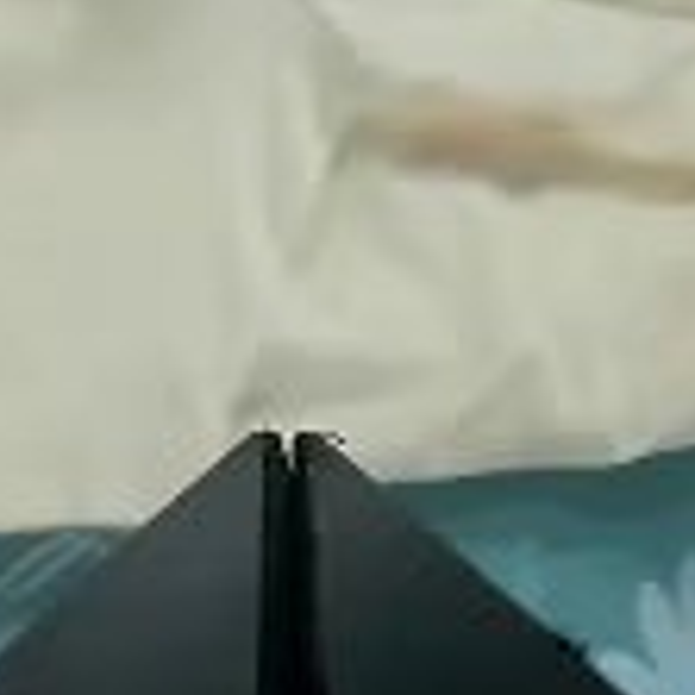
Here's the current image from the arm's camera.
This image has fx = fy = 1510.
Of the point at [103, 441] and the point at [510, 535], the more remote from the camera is the point at [510, 535].
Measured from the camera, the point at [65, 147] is 12.8 in away.
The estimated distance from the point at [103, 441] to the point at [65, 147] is 2.5 in.
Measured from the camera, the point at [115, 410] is 12.8 in away.
